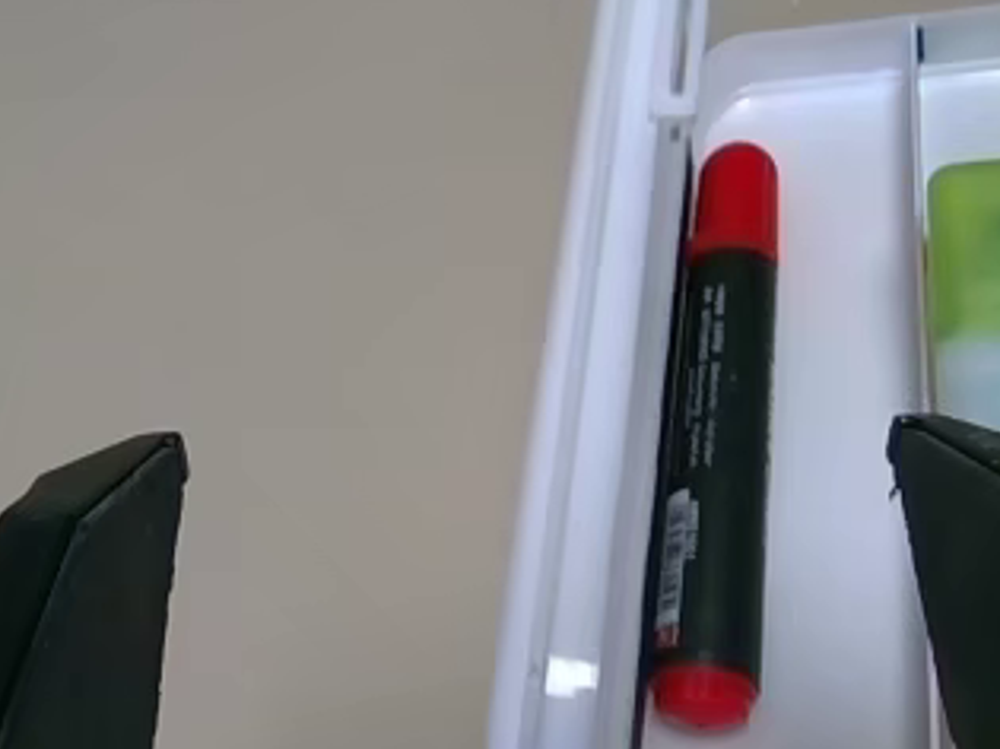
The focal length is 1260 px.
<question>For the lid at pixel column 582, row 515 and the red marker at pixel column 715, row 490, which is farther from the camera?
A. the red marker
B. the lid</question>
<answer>A</answer>
